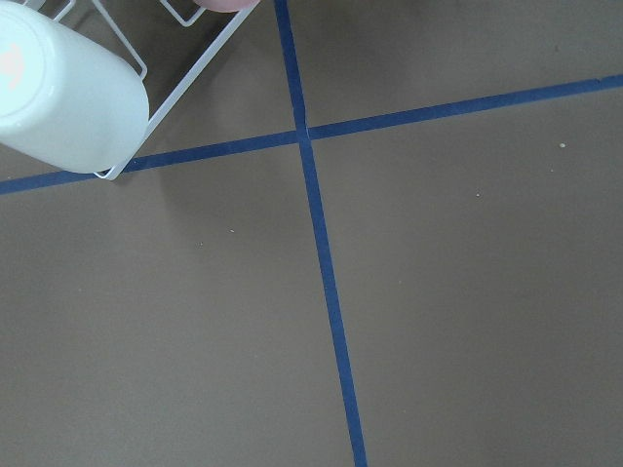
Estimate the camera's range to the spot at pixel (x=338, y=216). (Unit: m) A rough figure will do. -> Somewhere near 0.36 meters.
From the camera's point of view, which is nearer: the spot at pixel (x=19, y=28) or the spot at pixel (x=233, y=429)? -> The spot at pixel (x=19, y=28).
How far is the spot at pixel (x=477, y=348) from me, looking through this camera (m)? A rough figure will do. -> Roughly 0.36 meters.
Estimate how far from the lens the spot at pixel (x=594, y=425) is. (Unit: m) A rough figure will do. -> That's 0.36 meters.
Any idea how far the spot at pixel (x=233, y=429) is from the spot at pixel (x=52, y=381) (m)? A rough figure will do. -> It comes to 0.15 meters.
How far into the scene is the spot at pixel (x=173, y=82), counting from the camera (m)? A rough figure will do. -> It's about 0.35 meters away.
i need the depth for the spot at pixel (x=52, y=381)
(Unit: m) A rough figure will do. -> It's roughly 0.36 meters from the lens.
